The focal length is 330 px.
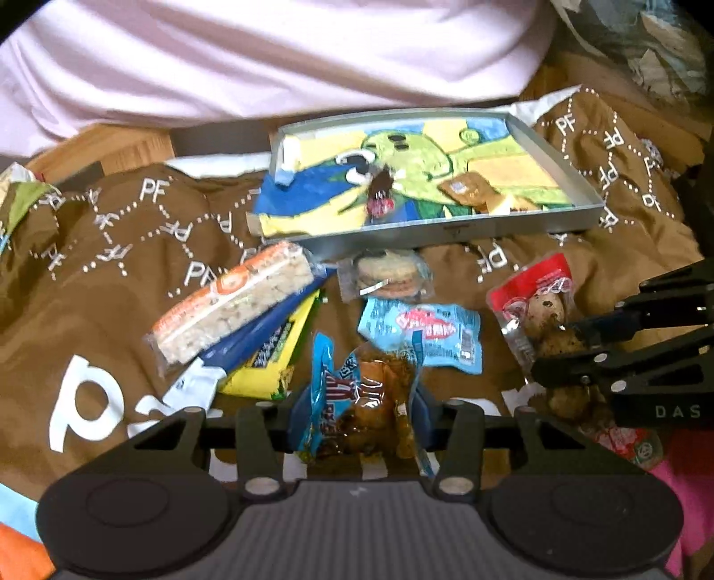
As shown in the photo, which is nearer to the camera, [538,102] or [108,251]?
[108,251]

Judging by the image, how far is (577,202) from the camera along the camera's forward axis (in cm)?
31.6

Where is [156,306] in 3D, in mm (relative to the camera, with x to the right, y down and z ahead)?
(-175, -3, 246)

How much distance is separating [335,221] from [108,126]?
37.5 centimetres

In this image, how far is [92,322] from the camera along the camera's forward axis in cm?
19.2

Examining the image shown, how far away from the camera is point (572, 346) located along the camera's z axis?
0.160 m

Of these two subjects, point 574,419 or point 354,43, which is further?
point 354,43

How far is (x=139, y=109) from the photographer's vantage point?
305 mm

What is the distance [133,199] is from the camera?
11.80 inches

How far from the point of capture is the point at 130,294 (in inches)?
9.17

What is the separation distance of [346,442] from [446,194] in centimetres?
28.9

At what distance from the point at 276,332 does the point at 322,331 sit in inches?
1.40

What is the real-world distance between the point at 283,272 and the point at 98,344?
152mm

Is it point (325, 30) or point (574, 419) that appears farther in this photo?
point (325, 30)

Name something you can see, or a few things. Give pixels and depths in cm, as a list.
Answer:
- grey tray (446,231): 28.3 cm
- rice crispy bar (231,304): 21.7 cm
- brown packet (468,189): 33.1 cm
- brown cloth (111,275): 23.2 cm
- blue-edged cookie bag (357,402): 14.6 cm
- wrapped sandwich cookie (383,275): 25.7 cm

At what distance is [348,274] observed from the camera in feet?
0.859

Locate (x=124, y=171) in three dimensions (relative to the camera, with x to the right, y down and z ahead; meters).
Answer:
(-0.306, -0.179, 0.321)

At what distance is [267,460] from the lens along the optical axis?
68 millimetres
